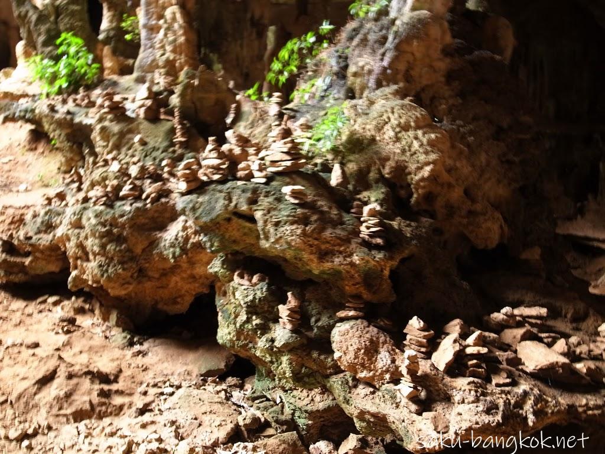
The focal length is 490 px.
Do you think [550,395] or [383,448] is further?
[383,448]

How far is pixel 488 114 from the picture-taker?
4445mm

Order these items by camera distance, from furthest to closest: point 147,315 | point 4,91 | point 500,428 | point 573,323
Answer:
point 4,91 > point 147,315 > point 573,323 > point 500,428

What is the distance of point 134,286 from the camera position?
15.2ft

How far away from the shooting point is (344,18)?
24.6 ft

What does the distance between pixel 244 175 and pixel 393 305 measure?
1.47 meters

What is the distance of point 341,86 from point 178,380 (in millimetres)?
3142

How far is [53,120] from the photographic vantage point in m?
5.27

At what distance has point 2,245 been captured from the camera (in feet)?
17.0

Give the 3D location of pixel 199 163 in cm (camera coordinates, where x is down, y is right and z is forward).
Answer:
(-52, -84, 398)

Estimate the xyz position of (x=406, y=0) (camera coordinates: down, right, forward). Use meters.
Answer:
(-2.03, 0.93, 4.36)

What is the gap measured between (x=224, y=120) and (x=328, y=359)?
2.53m

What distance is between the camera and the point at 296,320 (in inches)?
144

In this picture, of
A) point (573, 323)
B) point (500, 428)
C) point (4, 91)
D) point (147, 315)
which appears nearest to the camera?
point (500, 428)

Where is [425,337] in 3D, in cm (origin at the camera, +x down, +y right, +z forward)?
(74, 82, 327)

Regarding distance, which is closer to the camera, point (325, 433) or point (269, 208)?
point (269, 208)

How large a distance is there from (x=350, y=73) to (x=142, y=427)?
3.55 m

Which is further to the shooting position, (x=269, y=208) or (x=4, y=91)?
(x=4, y=91)

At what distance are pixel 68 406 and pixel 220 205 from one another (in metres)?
2.28

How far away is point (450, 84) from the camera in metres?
4.42

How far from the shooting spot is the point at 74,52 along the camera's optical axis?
5.91 metres

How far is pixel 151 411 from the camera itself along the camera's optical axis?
13.9ft

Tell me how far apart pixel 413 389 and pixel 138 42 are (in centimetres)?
581
